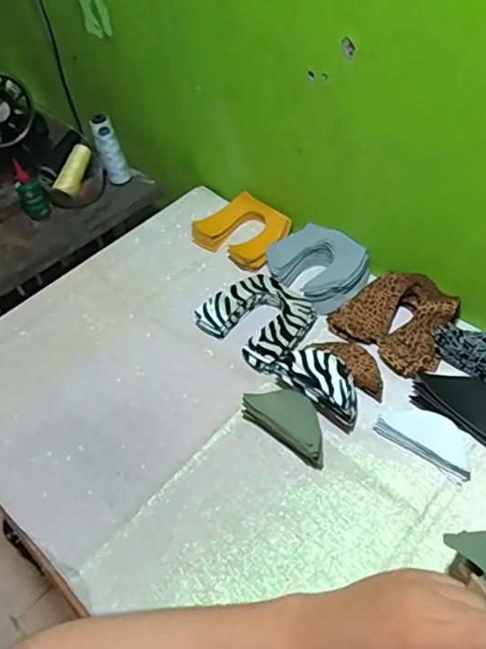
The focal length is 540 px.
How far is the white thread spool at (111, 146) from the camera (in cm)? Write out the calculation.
Edge pixels: (96, 114), (123, 185)
Real size ≈ 15.1 cm
Size in the image = √((123 - 96)² + (185 - 114)²) = 76 px
Distance from the camera = focal length · real size / size in the image = 540 · 15.1 / 76 = 107.3 cm
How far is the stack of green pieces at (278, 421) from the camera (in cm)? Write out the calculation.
Edge pixels: (243, 395), (322, 453)
Real size ≈ 12.3 cm
Size in the image = √((322 - 243)² + (453 - 395)²) = 98 px
Distance from the camera = focal length · real size / size in the image = 540 · 12.3 / 98 = 67.8 cm
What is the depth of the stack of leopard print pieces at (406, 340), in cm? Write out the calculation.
Edge pixels: (339, 307), (436, 369)
Real size ≈ 16.5 cm
Size in the image = √((436 - 339)² + (369 - 307)²) = 115 px
Distance from the camera = focal length · real size / size in the image = 540 · 16.5 / 115 = 77.5 cm
